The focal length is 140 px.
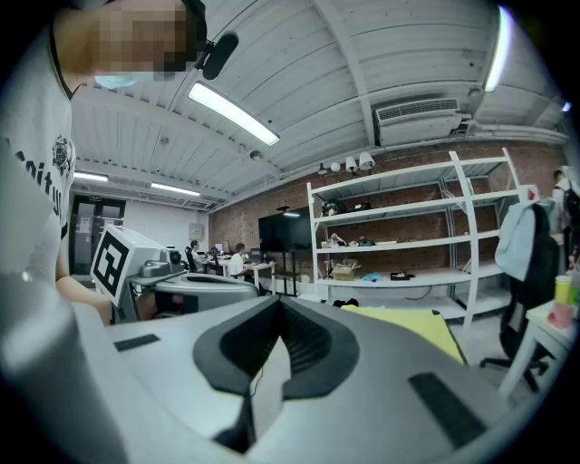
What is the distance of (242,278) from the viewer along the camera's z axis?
7.943ft

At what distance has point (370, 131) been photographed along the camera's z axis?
1569 mm

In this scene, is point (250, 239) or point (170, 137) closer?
point (170, 137)

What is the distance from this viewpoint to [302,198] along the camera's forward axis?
2.677 m

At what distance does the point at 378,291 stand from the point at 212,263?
11.764 ft

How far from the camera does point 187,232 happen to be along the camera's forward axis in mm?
4417

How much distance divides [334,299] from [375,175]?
6.244 feet

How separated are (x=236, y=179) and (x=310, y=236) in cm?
244.8

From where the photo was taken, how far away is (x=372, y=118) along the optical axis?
4.317ft

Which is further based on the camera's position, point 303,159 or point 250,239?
point 250,239

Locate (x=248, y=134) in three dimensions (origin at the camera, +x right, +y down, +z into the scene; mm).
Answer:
(-521, -1533, 1861)

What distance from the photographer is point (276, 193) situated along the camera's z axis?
10.071ft

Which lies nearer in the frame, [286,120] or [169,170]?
[286,120]

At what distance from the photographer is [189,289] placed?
0.115m

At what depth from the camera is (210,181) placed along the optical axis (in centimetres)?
320.8

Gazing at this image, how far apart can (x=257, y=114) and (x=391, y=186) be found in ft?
7.033

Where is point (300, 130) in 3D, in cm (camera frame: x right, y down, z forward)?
(29.2, -159.6, 186.7)
